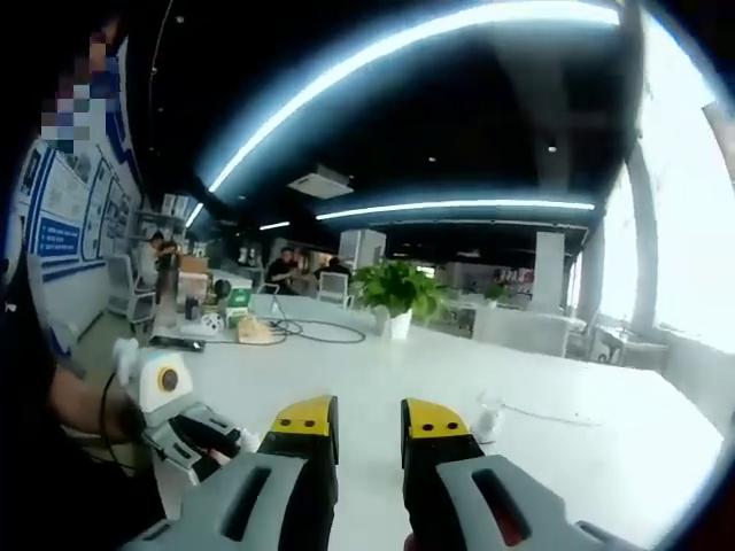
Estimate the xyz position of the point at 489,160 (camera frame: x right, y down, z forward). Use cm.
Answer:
(140.8, -156.1, 257.3)

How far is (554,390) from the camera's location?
1.599 feet

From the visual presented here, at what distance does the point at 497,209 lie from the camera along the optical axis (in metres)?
3.983

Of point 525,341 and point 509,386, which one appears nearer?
point 509,386

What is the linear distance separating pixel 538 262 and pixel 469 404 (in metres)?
4.790

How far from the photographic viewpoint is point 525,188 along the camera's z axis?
2.907 metres

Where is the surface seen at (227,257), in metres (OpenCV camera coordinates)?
(-3.555, -0.609, 4.969)

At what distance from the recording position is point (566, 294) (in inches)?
151.89

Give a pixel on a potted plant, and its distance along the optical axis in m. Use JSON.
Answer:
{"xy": [396, 293], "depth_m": 0.907}

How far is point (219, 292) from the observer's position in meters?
0.989

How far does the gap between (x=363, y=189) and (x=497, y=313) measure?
3509mm

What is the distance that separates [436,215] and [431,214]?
11.6cm

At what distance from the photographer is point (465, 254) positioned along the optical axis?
4.792 metres

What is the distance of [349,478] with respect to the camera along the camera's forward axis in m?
0.216

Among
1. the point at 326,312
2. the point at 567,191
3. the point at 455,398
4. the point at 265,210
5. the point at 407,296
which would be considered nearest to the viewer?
the point at 455,398

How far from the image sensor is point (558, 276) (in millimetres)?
3884

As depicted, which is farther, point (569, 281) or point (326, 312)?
point (569, 281)

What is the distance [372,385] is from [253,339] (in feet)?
1.231
